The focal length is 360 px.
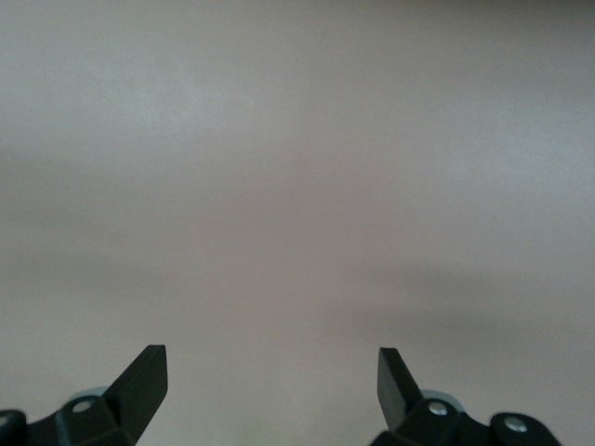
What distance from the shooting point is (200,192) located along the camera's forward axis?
0.56 meters

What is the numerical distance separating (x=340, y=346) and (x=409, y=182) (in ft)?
0.94

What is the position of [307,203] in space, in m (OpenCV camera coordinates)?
(0.011, -0.033, 0.558)

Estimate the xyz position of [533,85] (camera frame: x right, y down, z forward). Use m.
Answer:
(0.341, -0.204, 0.521)

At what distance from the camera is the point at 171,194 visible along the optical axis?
56.3 centimetres

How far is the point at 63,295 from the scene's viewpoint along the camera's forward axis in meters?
0.59

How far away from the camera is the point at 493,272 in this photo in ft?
1.86

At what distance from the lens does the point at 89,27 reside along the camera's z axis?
1.730 ft

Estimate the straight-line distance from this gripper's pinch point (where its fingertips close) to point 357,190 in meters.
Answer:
0.42

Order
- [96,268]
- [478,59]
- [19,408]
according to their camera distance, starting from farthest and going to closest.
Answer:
[19,408]
[96,268]
[478,59]

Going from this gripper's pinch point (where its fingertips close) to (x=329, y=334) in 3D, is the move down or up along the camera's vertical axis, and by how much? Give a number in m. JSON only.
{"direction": "down", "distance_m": 0.120}

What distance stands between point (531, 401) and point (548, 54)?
55.1 centimetres

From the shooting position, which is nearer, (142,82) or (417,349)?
(142,82)

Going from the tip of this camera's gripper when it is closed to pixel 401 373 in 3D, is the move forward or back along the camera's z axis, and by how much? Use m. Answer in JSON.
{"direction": "back", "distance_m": 0.040}

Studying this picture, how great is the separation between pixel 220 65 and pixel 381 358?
1.660 feet

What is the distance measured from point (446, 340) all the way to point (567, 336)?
0.19 metres

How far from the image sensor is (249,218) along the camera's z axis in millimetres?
565

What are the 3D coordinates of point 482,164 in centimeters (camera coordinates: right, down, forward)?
(27.7, -9.0, 54.1)

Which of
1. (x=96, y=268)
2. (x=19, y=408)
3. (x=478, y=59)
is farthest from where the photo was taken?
(x=19, y=408)

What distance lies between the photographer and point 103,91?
1.775ft

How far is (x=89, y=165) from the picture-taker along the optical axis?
0.56 m

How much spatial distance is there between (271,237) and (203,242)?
10.9 centimetres

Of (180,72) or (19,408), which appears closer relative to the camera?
(180,72)

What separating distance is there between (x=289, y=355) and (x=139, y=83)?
19.29 inches

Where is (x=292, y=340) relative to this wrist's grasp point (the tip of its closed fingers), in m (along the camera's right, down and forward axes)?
(-0.002, 0.132, 0.431)

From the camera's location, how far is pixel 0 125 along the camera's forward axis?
0.55m

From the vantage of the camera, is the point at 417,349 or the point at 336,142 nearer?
the point at 336,142
